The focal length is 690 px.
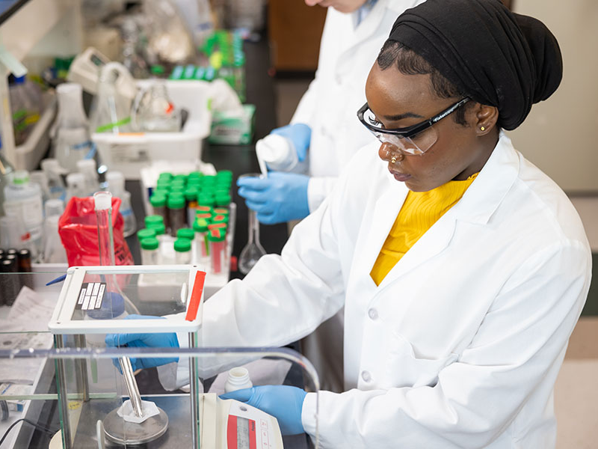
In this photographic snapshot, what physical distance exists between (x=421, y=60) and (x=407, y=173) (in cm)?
21

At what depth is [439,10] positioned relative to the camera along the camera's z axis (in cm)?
116

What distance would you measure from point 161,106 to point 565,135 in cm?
298

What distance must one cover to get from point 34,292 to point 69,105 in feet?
4.94

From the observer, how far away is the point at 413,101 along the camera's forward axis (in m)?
1.16

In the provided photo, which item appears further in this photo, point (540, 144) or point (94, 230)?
point (540, 144)

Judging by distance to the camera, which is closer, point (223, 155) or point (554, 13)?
point (223, 155)

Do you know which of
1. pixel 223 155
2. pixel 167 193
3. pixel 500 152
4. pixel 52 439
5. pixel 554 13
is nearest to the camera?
pixel 52 439

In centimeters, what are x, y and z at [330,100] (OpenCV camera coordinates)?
(10, -41, 230)

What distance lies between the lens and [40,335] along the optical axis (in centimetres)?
131

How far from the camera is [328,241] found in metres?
1.63

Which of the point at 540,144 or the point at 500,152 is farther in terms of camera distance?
the point at 540,144

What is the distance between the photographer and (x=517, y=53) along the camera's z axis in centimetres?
115

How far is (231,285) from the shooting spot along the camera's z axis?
1.61 m

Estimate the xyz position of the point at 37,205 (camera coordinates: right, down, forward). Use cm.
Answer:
(-77, -6, 201)

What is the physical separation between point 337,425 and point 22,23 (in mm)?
1871

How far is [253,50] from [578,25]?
202 centimetres

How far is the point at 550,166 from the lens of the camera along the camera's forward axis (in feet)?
15.3

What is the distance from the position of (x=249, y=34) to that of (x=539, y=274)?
12.7 feet

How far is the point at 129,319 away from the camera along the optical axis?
1.01 metres

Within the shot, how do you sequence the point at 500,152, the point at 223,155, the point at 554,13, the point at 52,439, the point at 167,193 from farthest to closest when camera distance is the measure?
the point at 554,13 → the point at 223,155 → the point at 167,193 → the point at 500,152 → the point at 52,439

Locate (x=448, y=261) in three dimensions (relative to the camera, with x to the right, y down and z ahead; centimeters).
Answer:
(29, 7, 133)

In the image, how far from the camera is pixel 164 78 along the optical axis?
3.41 meters
